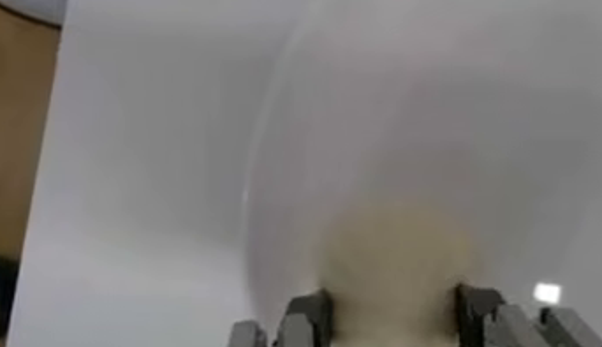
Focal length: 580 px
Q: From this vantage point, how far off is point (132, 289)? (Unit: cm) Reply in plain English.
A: 26.2 centimeters.
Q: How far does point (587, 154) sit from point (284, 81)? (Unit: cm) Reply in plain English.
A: Roughly 12.7 centimeters.
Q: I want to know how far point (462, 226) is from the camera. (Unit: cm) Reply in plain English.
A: Close to 23.6 centimeters.
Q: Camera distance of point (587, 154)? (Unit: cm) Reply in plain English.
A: Around 22.6 centimeters.
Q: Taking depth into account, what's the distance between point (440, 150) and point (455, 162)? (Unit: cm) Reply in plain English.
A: I get 0.8 centimeters.
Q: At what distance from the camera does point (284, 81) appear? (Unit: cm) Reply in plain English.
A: Close to 23.7 centimeters.
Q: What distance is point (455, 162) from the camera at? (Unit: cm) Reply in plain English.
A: The depth is 23.5 centimeters.
